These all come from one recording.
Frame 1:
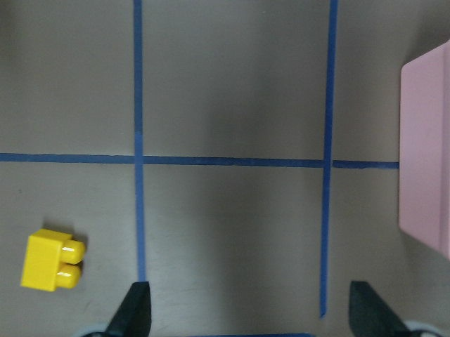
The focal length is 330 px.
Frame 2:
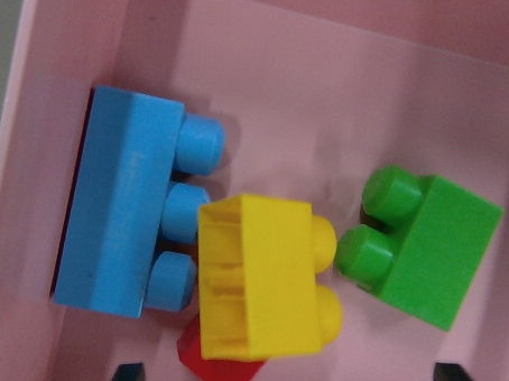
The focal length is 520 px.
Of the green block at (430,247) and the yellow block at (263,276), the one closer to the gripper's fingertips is the yellow block.
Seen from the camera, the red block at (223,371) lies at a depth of 234 millimeters.
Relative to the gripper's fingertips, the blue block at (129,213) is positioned 66 millimeters left, 39 millimeters up and 67 millimeters forward.
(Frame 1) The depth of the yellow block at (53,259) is 380 millimeters.
